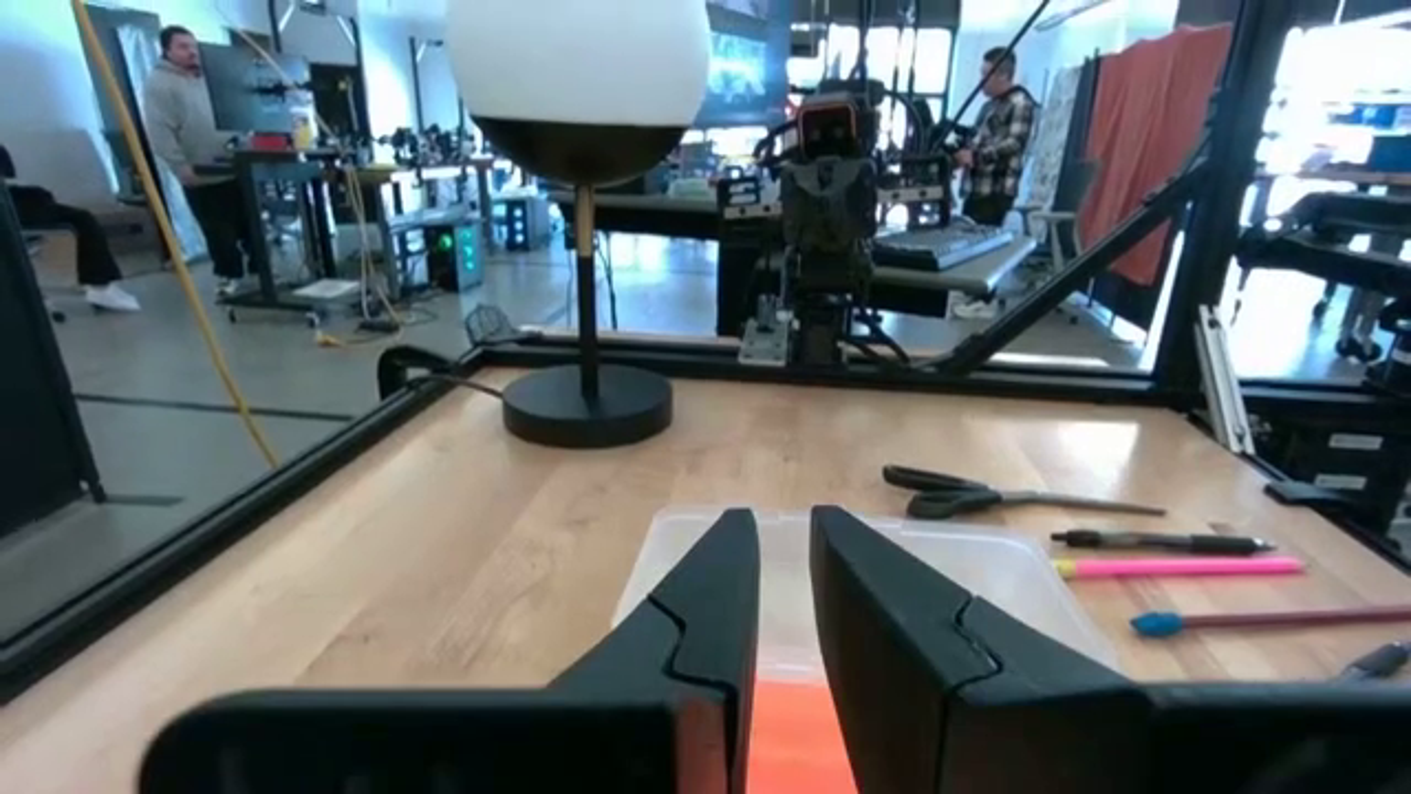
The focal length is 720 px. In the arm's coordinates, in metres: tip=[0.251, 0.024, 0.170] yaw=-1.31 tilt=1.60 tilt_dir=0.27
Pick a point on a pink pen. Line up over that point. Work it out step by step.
Pink pen: pixel (1162, 565)
Spot straight below the gripper: below the image
Error right in the image: about 0.278 m
Error up in the image: about 0.295 m
Image right, in the arm's axes = (cos(yaw), sin(yaw)) = (cos(-1.31), sin(-1.31)) = (0.258, -0.966)
Image up, in the arm's axes = (-sin(yaw), cos(yaw)) = (0.966, 0.258)
Move = error right * image right + error up * image up = 0.278 * (0.258, -0.966) + 0.295 * (0.966, 0.258) = (0.357, -0.192) m
Target = tip + move = (0.251, 0.024) + (0.357, -0.192) = (0.608, -0.168) m
Distance to move = sqrt(0.357^2 + (-0.192)^2) = 0.405 m
Lined up before moving (within 0.02 m)? 0.405 >= 0.02, so no
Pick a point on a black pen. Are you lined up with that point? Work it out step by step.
Black pen: pixel (1085, 539)
Spot straight below the gripper: below the image
Error right in the image: about 0.243 m
Error up in the image: about 0.325 m
Image right, in the arm's axes = (cos(yaw), sin(yaw)) = (cos(-1.31), sin(-1.31)) = (0.258, -0.966)
Image up, in the arm's axes = (-sin(yaw), cos(yaw)) = (0.966, 0.258)
Move = error right * image right + error up * image up = 0.243 * (0.258, -0.966) + 0.325 * (0.966, 0.258) = (0.377, -0.151) m
Target = tip + move = (0.251, 0.024) + (0.377, -0.151) = (0.628, -0.127) m
Distance to move = sqrt(0.377^2 + (-0.151)^2) = 0.406 m
Lined up (within 0.02 m)? 0.406 >= 0.02, so no
